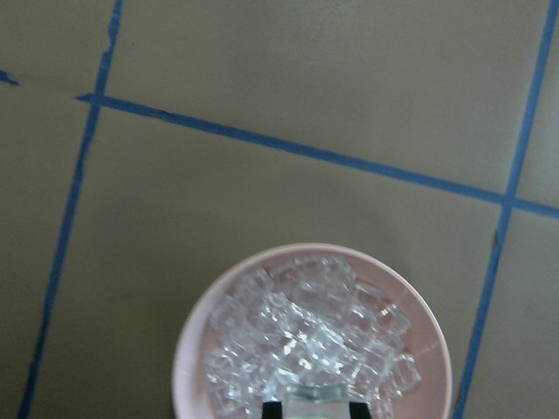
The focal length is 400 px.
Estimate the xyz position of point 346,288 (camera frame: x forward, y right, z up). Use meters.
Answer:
(0.334, 0.054, -0.066)

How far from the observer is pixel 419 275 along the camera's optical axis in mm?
392

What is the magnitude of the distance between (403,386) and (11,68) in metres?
0.453

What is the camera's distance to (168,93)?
1.255 ft

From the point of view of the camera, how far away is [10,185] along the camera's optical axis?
380 mm

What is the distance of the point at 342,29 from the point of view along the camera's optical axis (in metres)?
0.387

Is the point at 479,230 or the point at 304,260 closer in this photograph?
the point at 304,260

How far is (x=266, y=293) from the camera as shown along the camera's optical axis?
34.1cm

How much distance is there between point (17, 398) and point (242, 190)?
0.292m

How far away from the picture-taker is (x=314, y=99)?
387 mm

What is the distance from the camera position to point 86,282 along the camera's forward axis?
0.383 meters

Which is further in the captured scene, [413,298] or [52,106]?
[52,106]

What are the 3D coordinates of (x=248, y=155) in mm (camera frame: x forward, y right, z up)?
(386, -31, 50)

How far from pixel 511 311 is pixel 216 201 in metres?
0.308

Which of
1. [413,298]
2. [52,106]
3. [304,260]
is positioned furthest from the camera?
[52,106]

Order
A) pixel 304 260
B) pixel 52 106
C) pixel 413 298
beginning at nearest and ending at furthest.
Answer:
1. pixel 413 298
2. pixel 304 260
3. pixel 52 106

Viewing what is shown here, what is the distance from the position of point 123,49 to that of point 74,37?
0.047 meters

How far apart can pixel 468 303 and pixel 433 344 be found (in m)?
0.113

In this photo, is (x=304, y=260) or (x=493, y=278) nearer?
(x=304, y=260)

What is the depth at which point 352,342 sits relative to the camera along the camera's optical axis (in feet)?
1.087

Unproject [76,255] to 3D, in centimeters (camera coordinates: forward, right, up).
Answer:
(38.3, -19.4, -4.5)

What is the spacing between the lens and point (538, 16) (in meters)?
0.392

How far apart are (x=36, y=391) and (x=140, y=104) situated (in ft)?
0.955
